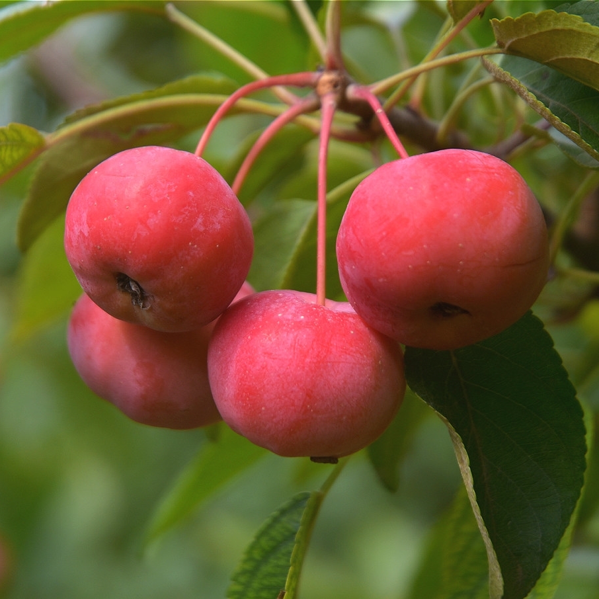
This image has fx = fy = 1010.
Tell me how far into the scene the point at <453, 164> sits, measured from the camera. 13.6 cm
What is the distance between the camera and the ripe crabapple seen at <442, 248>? 13.1 cm
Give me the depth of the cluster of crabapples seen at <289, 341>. 14.4 cm
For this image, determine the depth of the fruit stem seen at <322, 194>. 15.7 cm
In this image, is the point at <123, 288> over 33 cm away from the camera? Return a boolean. False
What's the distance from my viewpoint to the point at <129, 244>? 14.3 cm
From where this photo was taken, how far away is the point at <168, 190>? 14.5 cm
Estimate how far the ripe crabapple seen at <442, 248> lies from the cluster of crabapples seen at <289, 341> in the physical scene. 2.7 cm
